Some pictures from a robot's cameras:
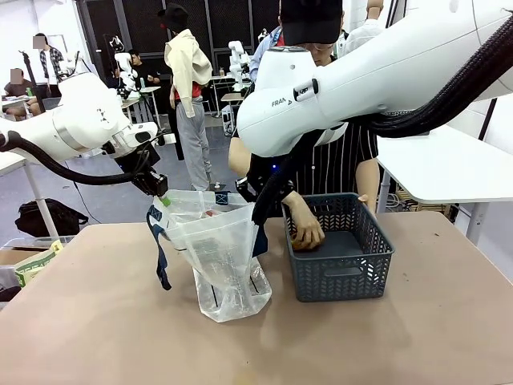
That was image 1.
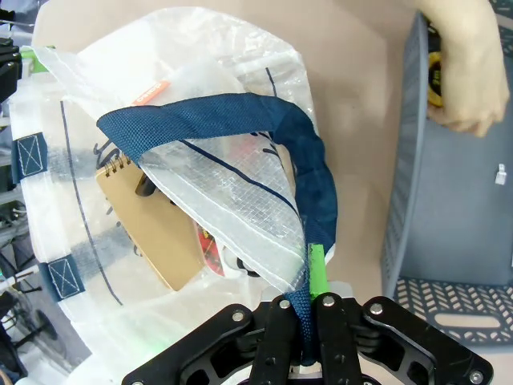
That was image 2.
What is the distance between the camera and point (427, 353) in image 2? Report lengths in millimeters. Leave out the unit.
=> 70
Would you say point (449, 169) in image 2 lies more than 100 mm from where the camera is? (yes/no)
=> Yes
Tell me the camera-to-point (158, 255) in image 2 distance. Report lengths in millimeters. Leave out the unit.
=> 269
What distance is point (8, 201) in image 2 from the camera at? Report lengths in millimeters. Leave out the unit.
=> 1392
